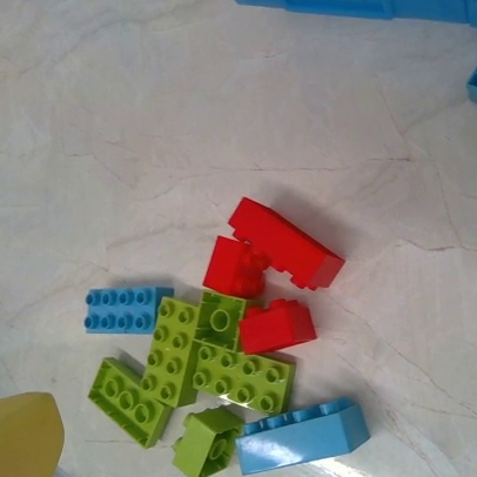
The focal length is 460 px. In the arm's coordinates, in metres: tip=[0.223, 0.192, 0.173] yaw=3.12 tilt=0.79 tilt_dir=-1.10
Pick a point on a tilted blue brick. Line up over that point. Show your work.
Tilted blue brick: at (302, 436)
Spot straight below the gripper: (423, 368)
Offset right in the image ≈ -0.056 m
Offset up in the image ≈ -0.032 m
Image right, in the arm's axes = (cos(yaw), sin(yaw)) = (cos(3.12), sin(3.12)) = (-1.000, 0.022)
Image up, in the arm's axes = (-sin(yaw), cos(yaw)) = (-0.022, -1.000)
Move = offset right × image right + offset up × image up = -0.056 × (-1.000, 0.022) + (-0.032) × (-0.022, -1.000) = (0.057, 0.031) m
Target = tip + move = (0.223, 0.192) + (0.057, 0.031) = (0.280, 0.223) m
Length of the move = √(0.057² + 0.031²) = 0.065 m
Lined up to begin with (within 0.02 m)? 0.065 ≥ 0.02, so no
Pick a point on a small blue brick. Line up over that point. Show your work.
Small blue brick: at (128, 308)
Spot straight below the gripper: (423, 368)
Offset right in the image ≈ -0.189 m
Offset up in the image ≈ 0.038 m
Image right, in the arm's axes = (cos(yaw), sin(yaw)) = (cos(3.12), sin(3.12)) = (-1.000, 0.022)
Image up, in the arm's axes = (-sin(yaw), cos(yaw)) = (-0.022, -1.000)
Move = offset right × image right + offset up × image up = -0.189 × (-1.000, 0.022) + 0.038 × (-0.022, -1.000) = (0.188, -0.042) m
Target = tip + move = (0.223, 0.192) + (0.188, -0.042) = (0.411, 0.150) m
Length of the move = √(0.188² + (-0.042)²) = 0.193 m
Lined up to begin with (within 0.02 m)? 0.193 ≥ 0.02, so no
